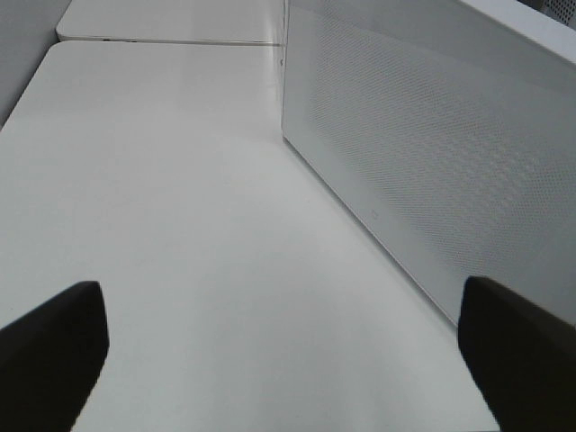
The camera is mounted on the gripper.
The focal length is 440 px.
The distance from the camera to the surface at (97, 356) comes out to 115 millimetres.
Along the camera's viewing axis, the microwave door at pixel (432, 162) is 320 millimetres out.
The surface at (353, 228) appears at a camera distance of 443 millimetres.
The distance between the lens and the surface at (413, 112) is 319 millimetres.
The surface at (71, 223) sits 443 millimetres from the camera.
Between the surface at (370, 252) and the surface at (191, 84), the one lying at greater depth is the surface at (191, 84).
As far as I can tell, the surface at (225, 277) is 404 millimetres from the camera.
